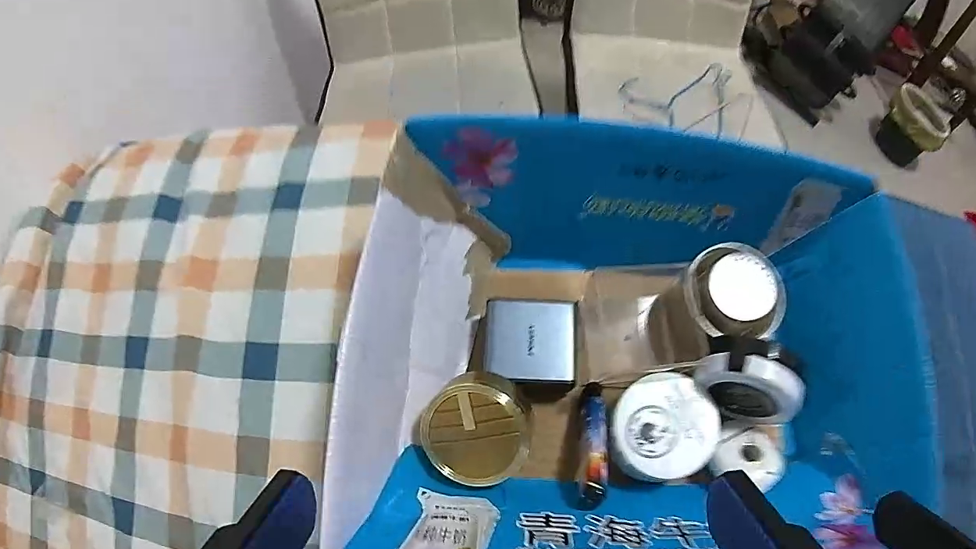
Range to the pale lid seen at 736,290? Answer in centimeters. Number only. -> 27.7
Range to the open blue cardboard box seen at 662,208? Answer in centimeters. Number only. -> 29.8
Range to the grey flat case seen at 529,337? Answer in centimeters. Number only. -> 29.7
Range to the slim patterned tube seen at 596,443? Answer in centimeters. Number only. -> 27.2
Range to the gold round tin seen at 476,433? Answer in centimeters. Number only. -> 27.0
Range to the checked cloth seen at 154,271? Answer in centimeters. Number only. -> 35.4
